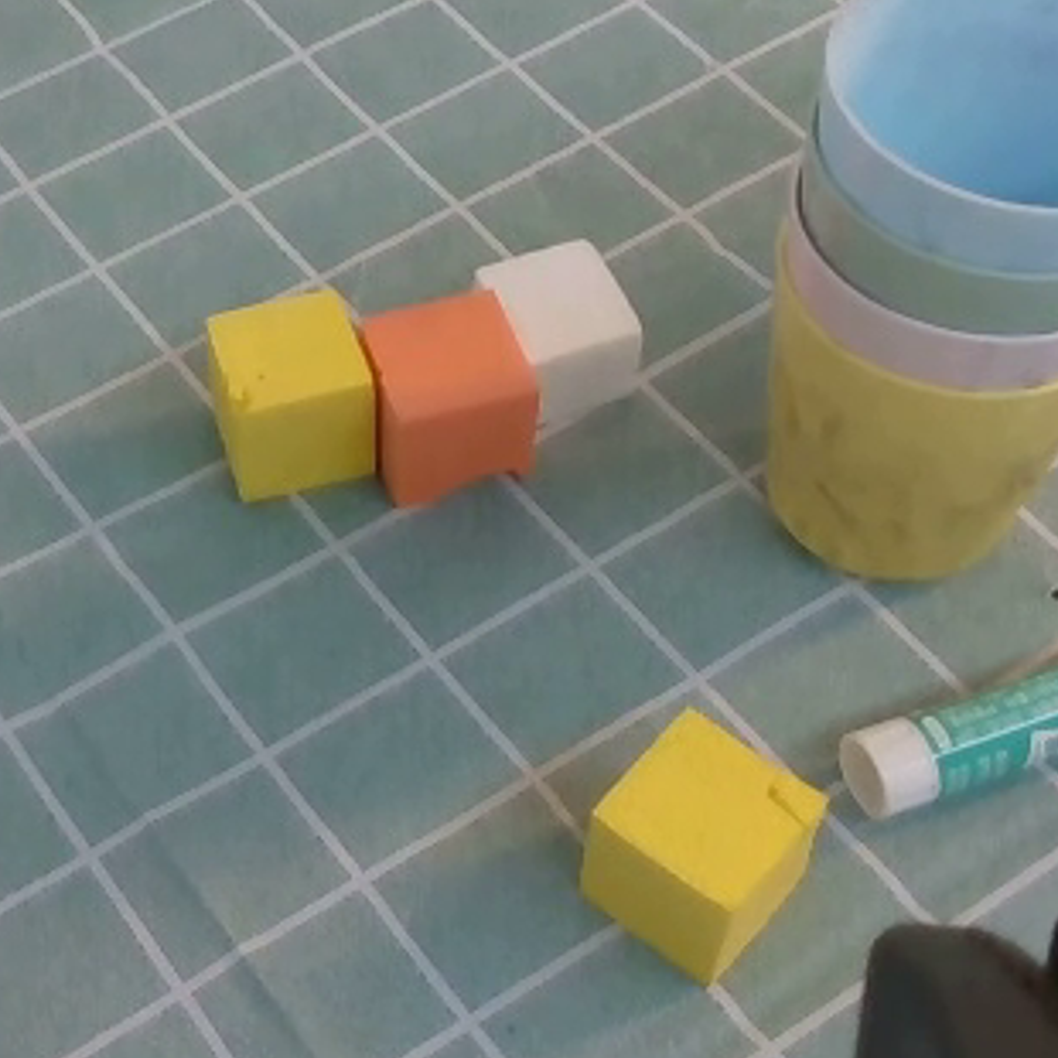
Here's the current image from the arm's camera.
Operator: After turning this image 90 degrees to the left, is the blue cup at pixel <1022, 104> in the bottom or top half?
Robot: Top.
Operator: If the green cup at pixel <940, 291> were pushed sideways until it fit snugly against the orange block at pixel <462, 394>, which way would it travel in the photo, right or left?
Robot: Left.
Operator: Suppose an object were set at the exact midpoint of the orange block at pixel <462, 394> and the blue cup at pixel <1022, 104>. Would it show up right of the orange block at pixel <462, 394> in the image?
Robot: Yes.
Operator: Measuring in pixels up from the bottom edge of the photo, is the orange block at pixel <462, 394> at a greater height than the blue cup at pixel <1022, 104>?
Robot: No.
